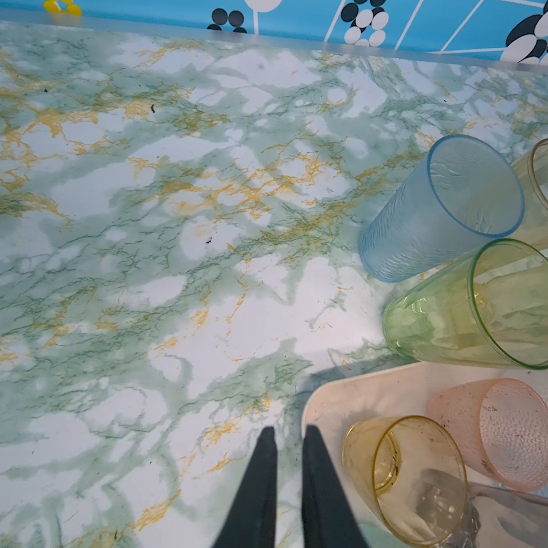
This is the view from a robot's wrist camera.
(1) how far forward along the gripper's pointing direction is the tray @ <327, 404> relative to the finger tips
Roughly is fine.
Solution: 0.15 m along the approach axis.
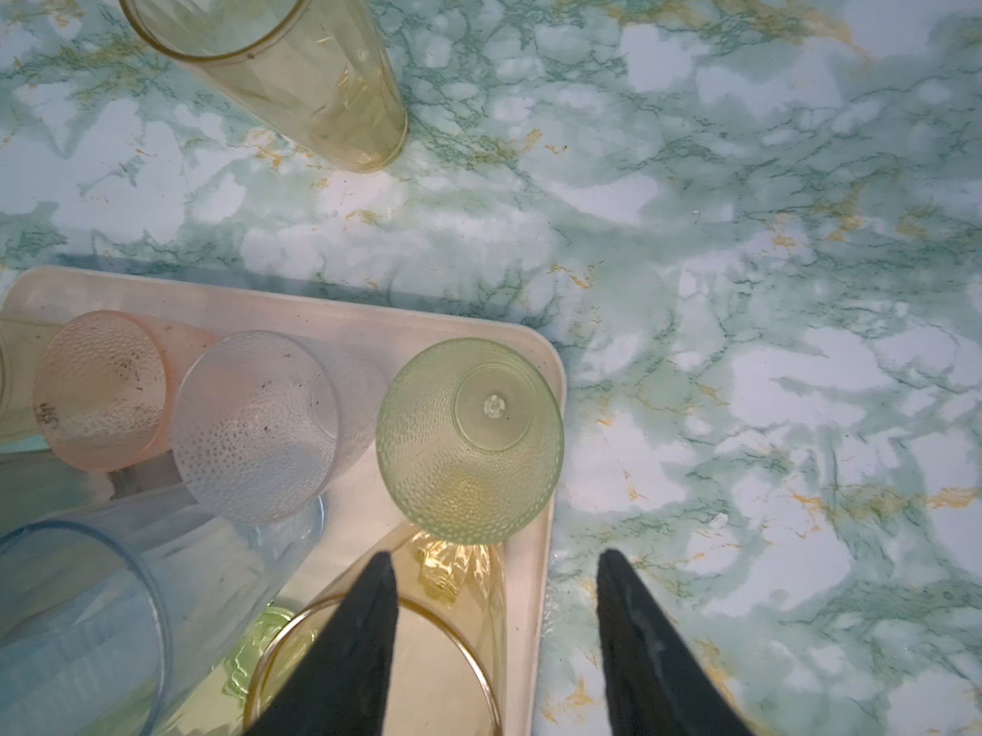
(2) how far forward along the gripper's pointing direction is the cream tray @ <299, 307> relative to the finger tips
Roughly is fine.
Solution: 0.20 m along the approach axis.
